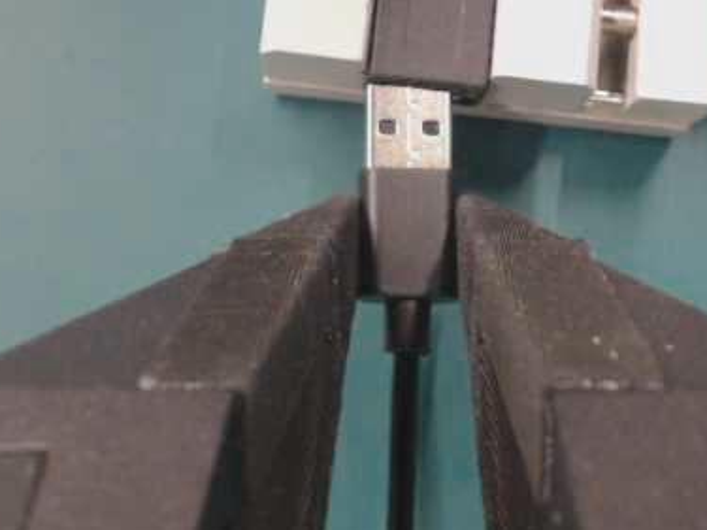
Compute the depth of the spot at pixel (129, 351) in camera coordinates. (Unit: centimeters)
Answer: About 9.6 centimeters.
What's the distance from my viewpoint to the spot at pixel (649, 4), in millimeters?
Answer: About 164 millimeters.
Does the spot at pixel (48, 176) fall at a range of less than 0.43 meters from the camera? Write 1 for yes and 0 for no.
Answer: 1
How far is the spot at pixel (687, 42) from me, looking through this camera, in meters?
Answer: About 0.163 meters.
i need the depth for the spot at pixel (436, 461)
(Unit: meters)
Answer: About 0.180 meters.
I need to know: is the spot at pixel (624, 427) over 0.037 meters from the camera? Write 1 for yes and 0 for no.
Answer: 1
